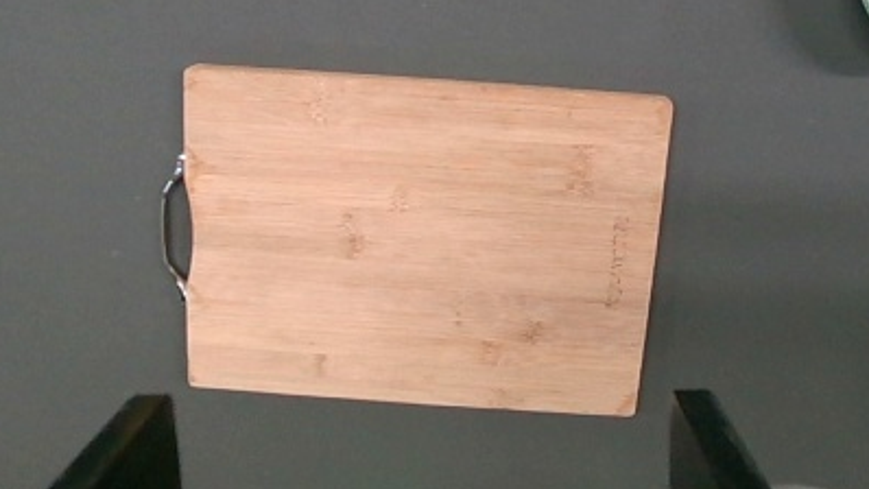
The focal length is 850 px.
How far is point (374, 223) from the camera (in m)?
0.596
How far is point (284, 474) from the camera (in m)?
0.650
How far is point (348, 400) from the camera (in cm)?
63.5
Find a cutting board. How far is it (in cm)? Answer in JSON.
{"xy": [413, 239], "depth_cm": 59.8}
